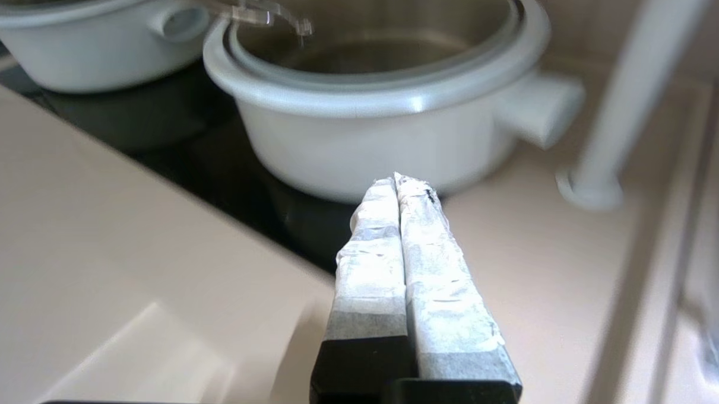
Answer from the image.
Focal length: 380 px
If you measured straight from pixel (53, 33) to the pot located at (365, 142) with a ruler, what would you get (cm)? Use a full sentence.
distance from pixel (53, 33) to the pot located at (365, 142) is roughly 49.0cm

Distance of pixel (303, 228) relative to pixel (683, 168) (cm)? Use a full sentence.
The vector from pixel (683, 168) to pixel (303, 228) has a length of 36.8cm.

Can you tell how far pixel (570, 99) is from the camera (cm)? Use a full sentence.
The z-distance from the camera to pixel (570, 99) is 30.6cm.

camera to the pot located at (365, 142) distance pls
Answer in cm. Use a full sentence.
The distance between the lens and the pot located at (365, 142) is 31.3cm.

